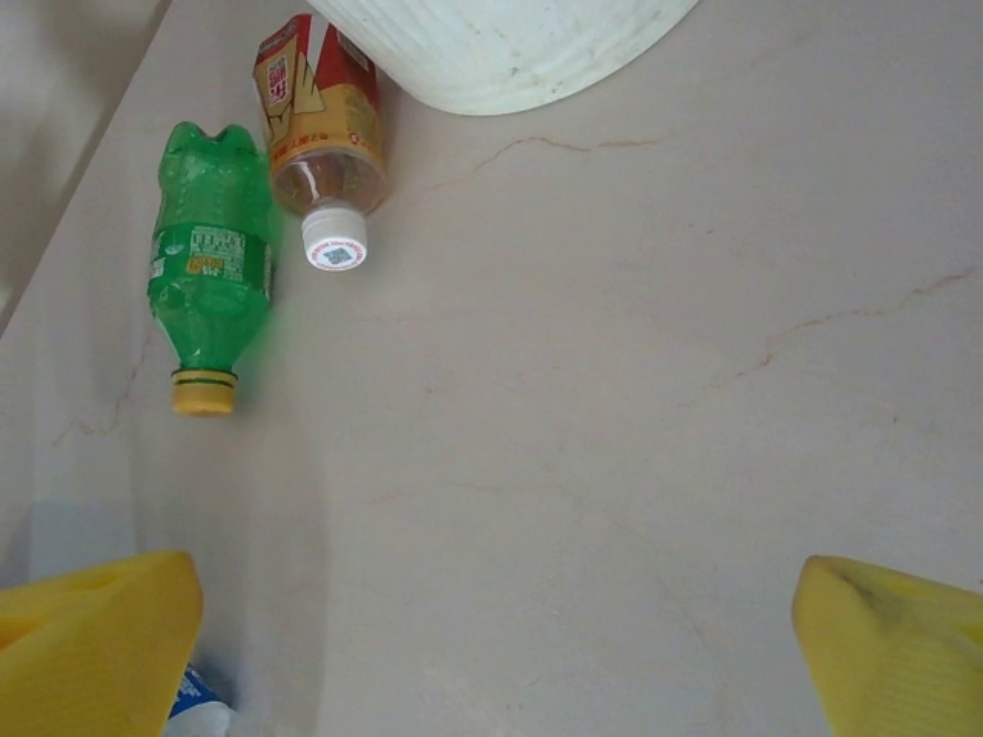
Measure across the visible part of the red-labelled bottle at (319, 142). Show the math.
Real size ≈ 5.5 cm
Edge pixels: (268, 150), (379, 133)
Apparent size = √((379 - 268)² + (150 - 133)²) = 112 px
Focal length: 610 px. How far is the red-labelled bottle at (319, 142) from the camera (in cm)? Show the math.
Depth = focal length · real size / apparent size = 610 · 5.5 / 112 = 30.0 cm
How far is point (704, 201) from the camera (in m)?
0.242
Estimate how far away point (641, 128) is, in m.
0.264
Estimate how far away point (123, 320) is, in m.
0.422
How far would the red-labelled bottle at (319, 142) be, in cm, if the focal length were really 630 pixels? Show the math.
Depth = focal length · real size / apparent size = 630 · 5.5 / 112 = 30.9 cm
